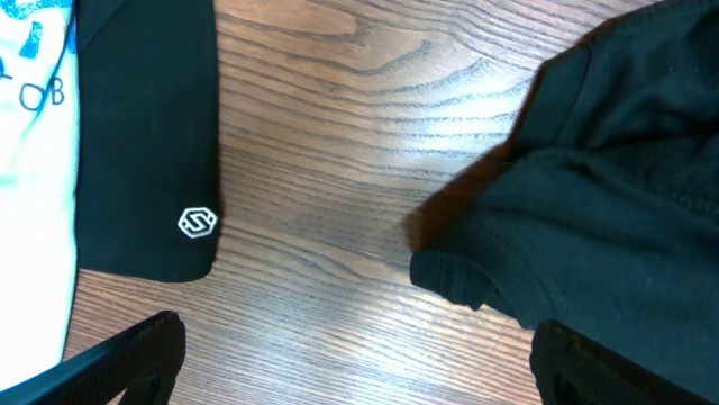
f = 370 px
gripper lateral delta to the black fabric at (146, 38) - left: 11.1 centimetres
forward distance from the gripper tips along the tool axis to the white logo - 10.3 centimetres
side offset from the jaws to the white logo - left: 8.8 centimetres
